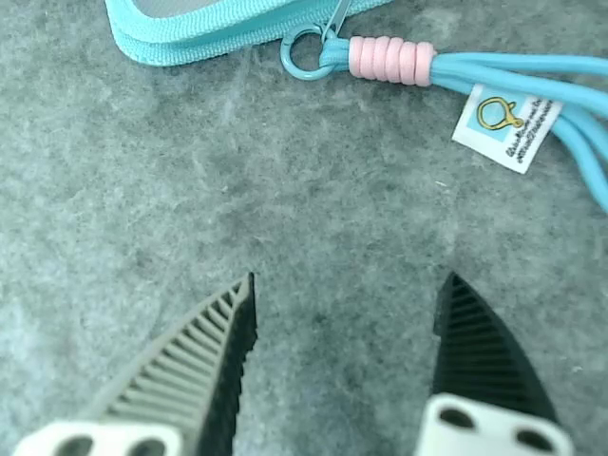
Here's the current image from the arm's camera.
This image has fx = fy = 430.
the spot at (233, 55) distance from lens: 18.1 cm.
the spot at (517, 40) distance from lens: 16.8 cm.
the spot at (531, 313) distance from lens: 14.7 cm.
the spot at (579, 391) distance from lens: 13.8 cm.
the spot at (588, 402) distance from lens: 13.7 cm.
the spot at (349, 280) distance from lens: 15.6 cm.
